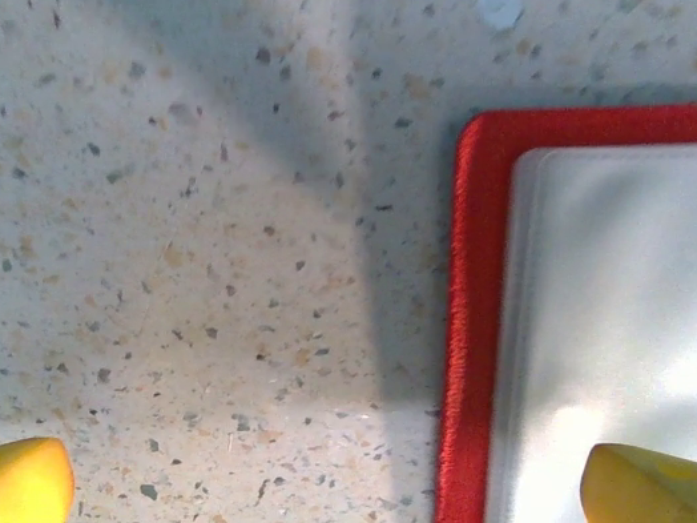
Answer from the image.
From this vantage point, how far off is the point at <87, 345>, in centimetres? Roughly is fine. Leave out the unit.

10

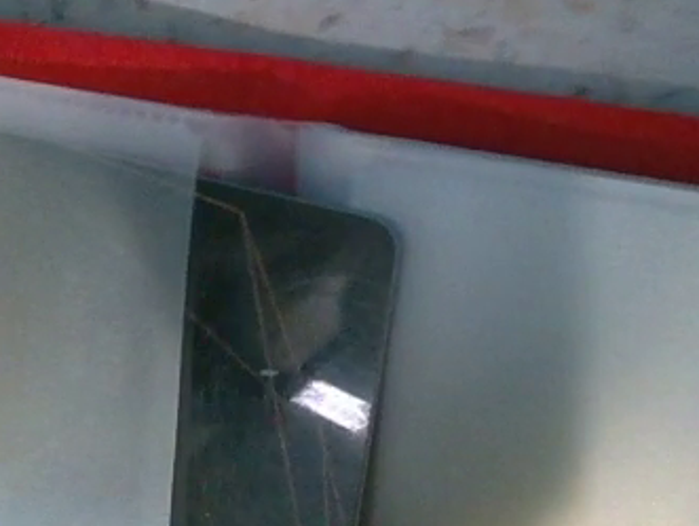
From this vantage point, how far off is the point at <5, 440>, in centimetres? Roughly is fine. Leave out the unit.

12

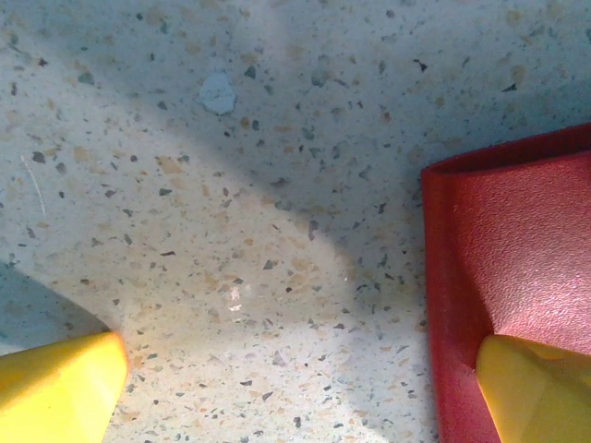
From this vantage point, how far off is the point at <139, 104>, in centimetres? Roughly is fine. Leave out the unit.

7

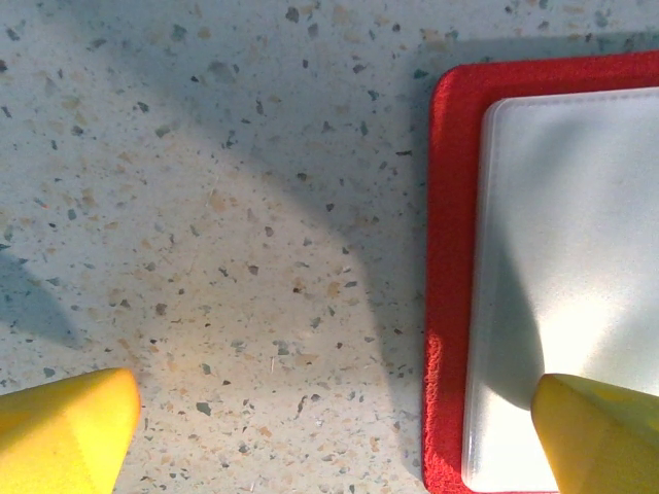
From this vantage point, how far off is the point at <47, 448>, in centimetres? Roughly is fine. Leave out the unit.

7

